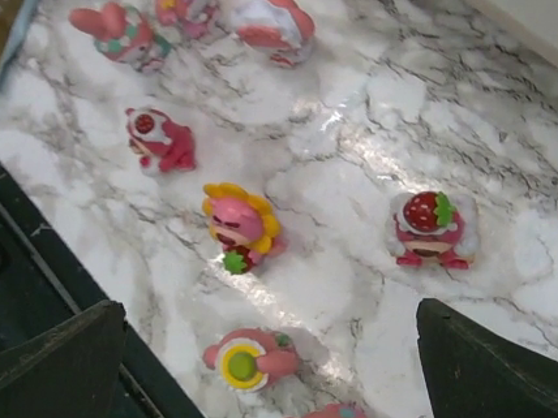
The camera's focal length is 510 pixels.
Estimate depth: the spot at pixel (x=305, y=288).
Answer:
In this image, the depth of the spot at pixel (x=305, y=288) is roughly 35 cm.
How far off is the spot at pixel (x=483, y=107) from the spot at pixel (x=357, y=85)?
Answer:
The vector from the spot at pixel (x=357, y=85) to the spot at pixel (x=483, y=107) has a length of 9 cm.
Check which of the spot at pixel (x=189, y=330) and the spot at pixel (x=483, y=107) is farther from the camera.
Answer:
For the spot at pixel (x=189, y=330) versus the spot at pixel (x=483, y=107), the deeper object is the spot at pixel (x=189, y=330).
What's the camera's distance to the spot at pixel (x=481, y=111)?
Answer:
The spot at pixel (x=481, y=111) lies at roughly 33 cm from the camera.
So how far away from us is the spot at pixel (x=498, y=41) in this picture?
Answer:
Looking through the camera, the spot at pixel (x=498, y=41) is about 33 cm away.
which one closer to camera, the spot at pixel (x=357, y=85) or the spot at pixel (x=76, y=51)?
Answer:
Comparing the spot at pixel (x=357, y=85) with the spot at pixel (x=76, y=51), the nearer to the camera is the spot at pixel (x=357, y=85).
